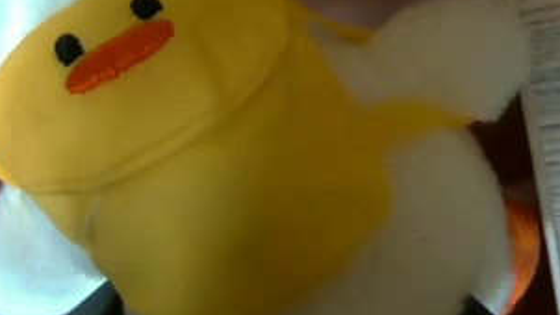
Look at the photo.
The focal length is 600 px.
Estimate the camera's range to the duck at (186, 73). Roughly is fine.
0.07 metres
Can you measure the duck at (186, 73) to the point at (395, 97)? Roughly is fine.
0.04 metres
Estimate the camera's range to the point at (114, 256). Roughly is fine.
0.07 metres
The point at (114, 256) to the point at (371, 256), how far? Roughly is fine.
0.03 metres
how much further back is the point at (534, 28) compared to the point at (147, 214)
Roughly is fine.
0.11 metres
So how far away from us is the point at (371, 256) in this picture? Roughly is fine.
0.08 metres
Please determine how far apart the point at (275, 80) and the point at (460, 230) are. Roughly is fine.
0.03 metres
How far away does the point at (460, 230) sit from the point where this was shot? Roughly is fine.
0.08 metres
